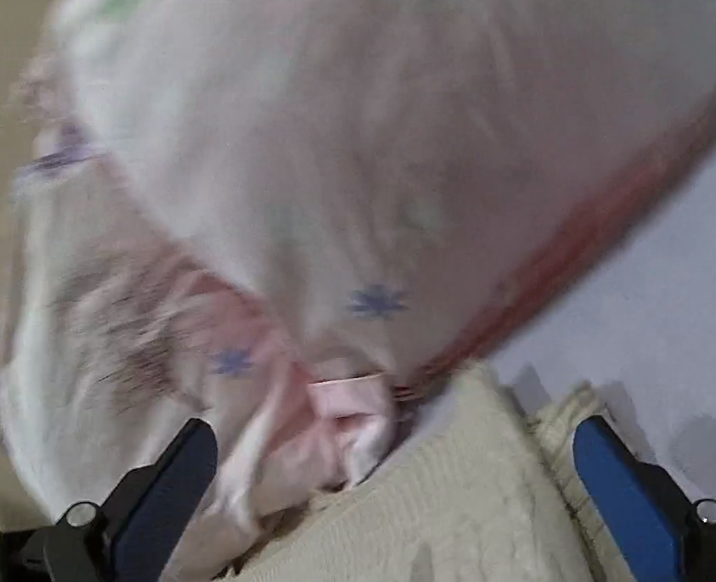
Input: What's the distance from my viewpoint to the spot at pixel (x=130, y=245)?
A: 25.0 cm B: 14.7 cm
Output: A
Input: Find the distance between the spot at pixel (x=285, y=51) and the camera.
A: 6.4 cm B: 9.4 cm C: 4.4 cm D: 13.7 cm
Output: D
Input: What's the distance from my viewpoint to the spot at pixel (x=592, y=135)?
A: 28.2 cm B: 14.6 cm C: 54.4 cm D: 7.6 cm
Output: B
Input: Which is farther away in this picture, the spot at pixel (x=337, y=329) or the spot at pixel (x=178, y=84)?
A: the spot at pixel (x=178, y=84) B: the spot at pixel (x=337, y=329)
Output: B
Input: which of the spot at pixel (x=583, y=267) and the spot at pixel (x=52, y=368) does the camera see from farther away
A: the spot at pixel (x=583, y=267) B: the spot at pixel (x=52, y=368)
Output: B
